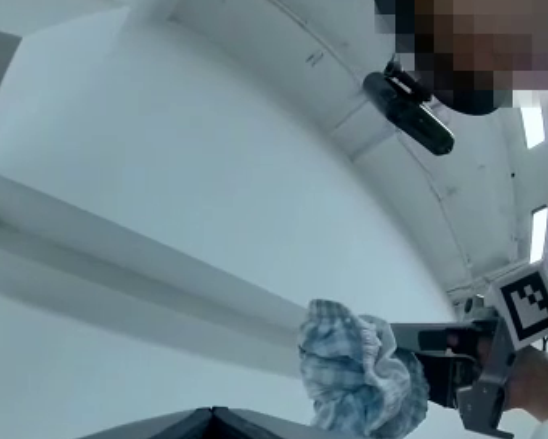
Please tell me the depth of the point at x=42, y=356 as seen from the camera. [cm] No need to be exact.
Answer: About 25 centimetres.
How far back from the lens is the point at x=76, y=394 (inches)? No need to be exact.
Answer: Depth: 10 inches.
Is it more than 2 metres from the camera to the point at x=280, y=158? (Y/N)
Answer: N
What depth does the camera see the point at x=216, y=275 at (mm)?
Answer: The point at x=216, y=275 sits about 489 millimetres away.
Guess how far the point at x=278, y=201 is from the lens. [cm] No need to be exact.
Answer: I'd estimate 80 centimetres.
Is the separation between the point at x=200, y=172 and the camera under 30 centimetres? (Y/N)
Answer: N
